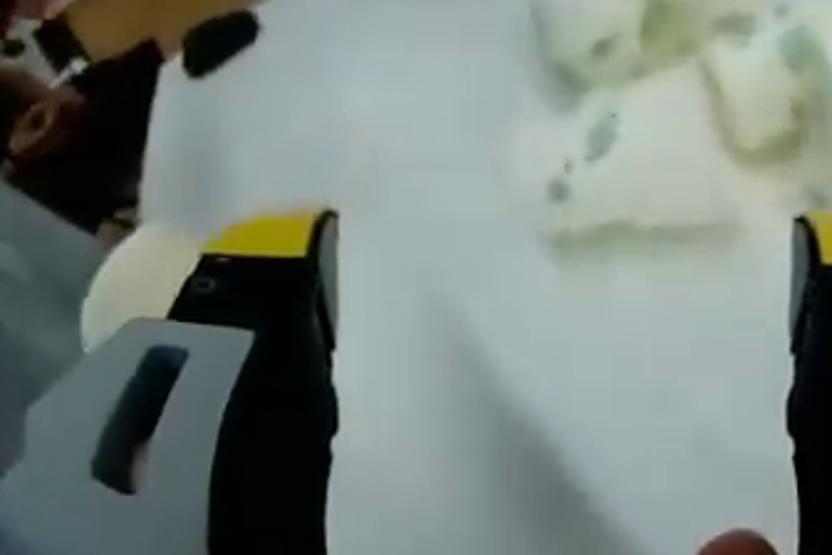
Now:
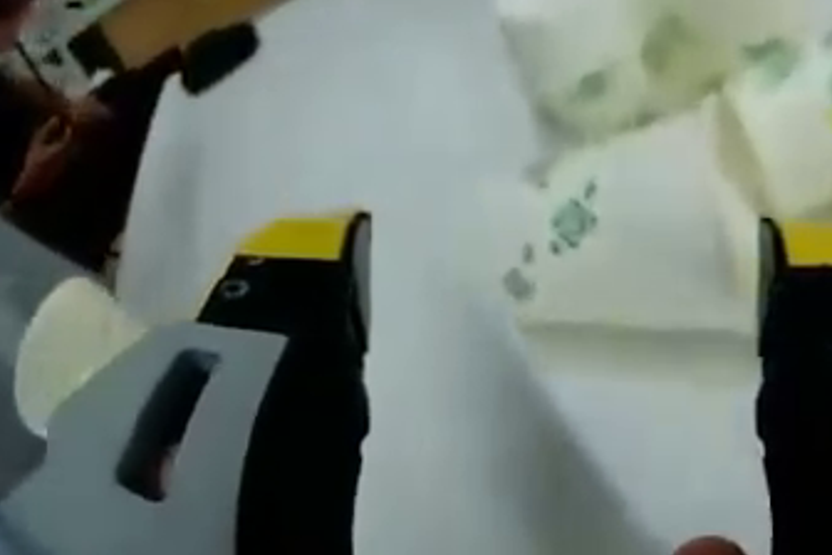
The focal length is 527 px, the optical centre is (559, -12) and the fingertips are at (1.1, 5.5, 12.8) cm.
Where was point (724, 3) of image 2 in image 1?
out of view
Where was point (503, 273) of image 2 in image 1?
[545, 186]
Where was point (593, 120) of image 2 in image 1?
[600, 74]
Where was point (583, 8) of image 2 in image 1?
out of view
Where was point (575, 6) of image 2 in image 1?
out of view
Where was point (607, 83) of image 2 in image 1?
[611, 47]
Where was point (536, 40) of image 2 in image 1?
[557, 14]
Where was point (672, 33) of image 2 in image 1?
[657, 12]
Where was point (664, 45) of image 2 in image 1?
[652, 21]
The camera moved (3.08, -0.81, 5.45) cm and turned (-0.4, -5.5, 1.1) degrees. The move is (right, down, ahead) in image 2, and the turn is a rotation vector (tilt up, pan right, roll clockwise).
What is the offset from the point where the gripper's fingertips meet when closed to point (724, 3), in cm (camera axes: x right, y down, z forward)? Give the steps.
In image 1: out of view, so can't triangulate
Depth ~ 16.6 cm
Right of the camera ~ 5.4 cm
Down from the camera ~ 0.5 cm
Offset = (right, down, depth) - fingertips = (5.4, 0.5, 16.6) - (1.1, 5.5, 12.8) = (4.3, -5.0, 3.8) cm
Between the fingers? no
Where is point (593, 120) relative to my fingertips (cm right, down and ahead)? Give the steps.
In image 1: (600, 74)
Lens distortion: small
Without the rotation = (600, 74) rotated by (0.4, 5.5, -1.1) degrees = (653, 70)
Parallax in x = 653 - 593 = 60 px
Pixels from centre = 653 - 559 = 94 px
Depth = (focal length * move right - pixels from centre * move ahead) / parallax = (527 * 3.08 - 94 * 5.45) / 60 = (1623.16 - 512.3) / 60 = 1110.86 / 60 = 18.5 cm
Right of the camera = (x - centre x) * depth / focal length = (593 - 559) * 18.5 / 527 = 1.2 cm
Down from the camera = (y - centre y) * depth / focal length = (120 - (-12)) * 18.5 / 527 = 4.6 cm
Offset = (right, down, depth) - fingertips = (1.2, 4.6, 18.5) - (1.1, 5.5, 12.8) = (0.1, -0.9, 5.7) cm
Between the fingers? no
